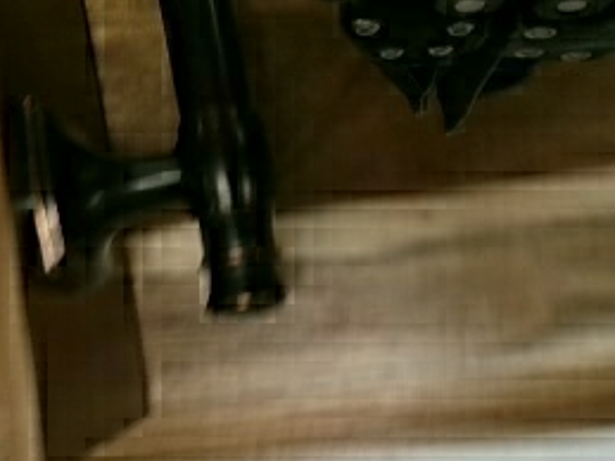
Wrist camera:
**Tell me the distance from the viewpoint to pixel (314, 196).**
About 28.1 cm.

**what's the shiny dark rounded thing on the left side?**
a black bar handle

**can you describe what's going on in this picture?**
it's a blurry close-up of a dark, shiny handle mounted on a wooden surface. the black, pointed tips of a gripper with silvery dots poke in from the top right. the wood has both dark brown and lighter tan areas.

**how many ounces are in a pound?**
there are 16 ounces in a pound.

**How far does the camera sit from pixel (568, 250)?**
About 27.5 cm.

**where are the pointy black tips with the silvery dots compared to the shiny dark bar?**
they're to the right of the bar, near the top of the picture.

